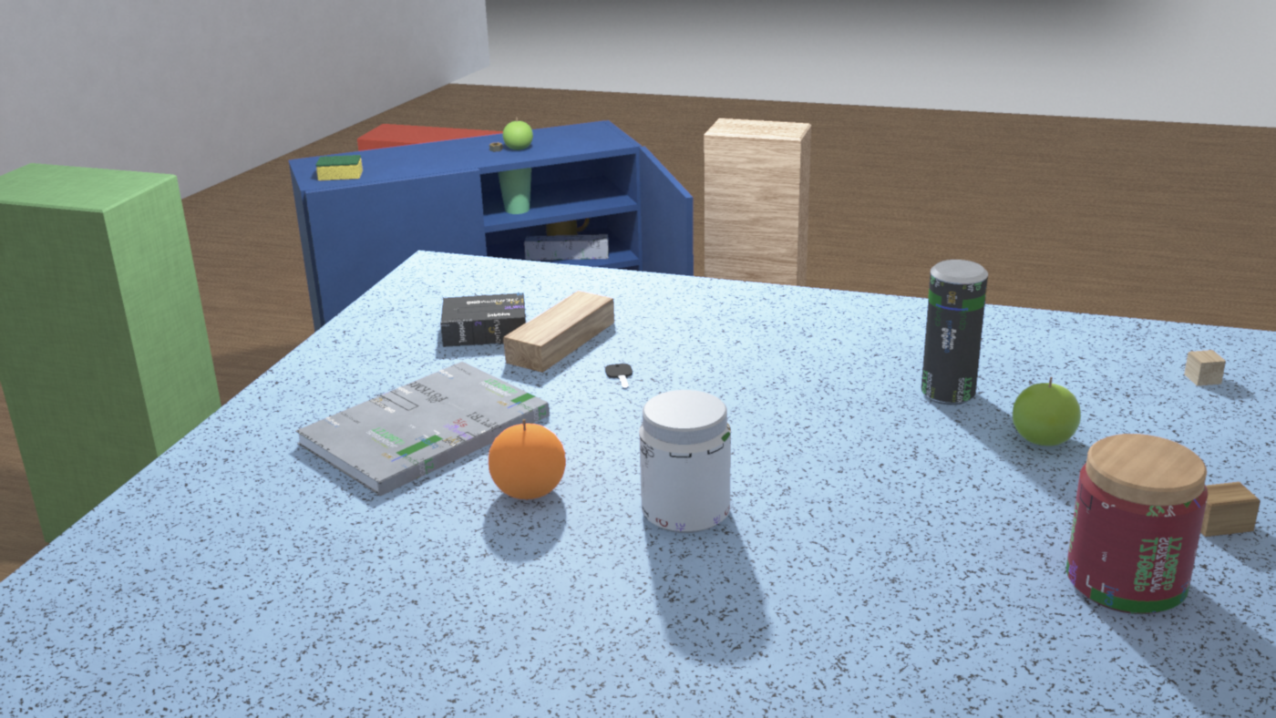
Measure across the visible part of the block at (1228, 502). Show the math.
Physical span ≈ 4.1 cm
Edges: (1226, 482), (1232, 533)
Apparent span = √((1232 − 1226)² + (533 − 482)²) = 51 px
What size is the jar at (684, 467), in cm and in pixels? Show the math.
Physical span ≈ 11.7 cm
Edges: (684, 390), (684, 532)
Apparent span = 532 − 390 = 142 px
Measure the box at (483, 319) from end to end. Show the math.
Physical span ≈ 9.1 cm
Edges: (440, 322), (525, 317)
Apparent span = √((525 − 440)² + (322 − 317)²) = 85 px
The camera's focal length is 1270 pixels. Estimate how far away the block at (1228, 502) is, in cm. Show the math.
Distance from the camera = focal length × physical span ÷ apparent span = 1270 × 4.1 ÷ 51 = 102.1 cm
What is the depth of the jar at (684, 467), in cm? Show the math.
Distance from the camera = focal length × physical span ÷ apparent span = 1270 × 11.7 ÷ 142 = 104.6 cm
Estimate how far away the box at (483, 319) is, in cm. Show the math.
Distance from the camera = focal length × physical span ÷ apparent span = 1270 × 9.1 ÷ 85 = 136.0 cm
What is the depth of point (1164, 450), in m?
0.937
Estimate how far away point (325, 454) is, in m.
1.170
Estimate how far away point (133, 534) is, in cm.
107.2
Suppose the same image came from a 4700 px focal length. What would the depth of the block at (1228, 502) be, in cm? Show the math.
Distance from the camera = focal length × physical span ÷ apparent span = 4700 × 4.1 ÷ 51 = 377.8 cm
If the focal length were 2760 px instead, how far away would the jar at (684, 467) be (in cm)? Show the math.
Distance from the camera = focal length × physical span ÷ apparent span = 2760 × 11.7 ÷ 142 = 227.4 cm
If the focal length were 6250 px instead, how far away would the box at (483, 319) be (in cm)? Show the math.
Distance from the camera = focal length × physical span ÷ apparent span = 6250 × 9.1 ÷ 85 = 669.1 cm
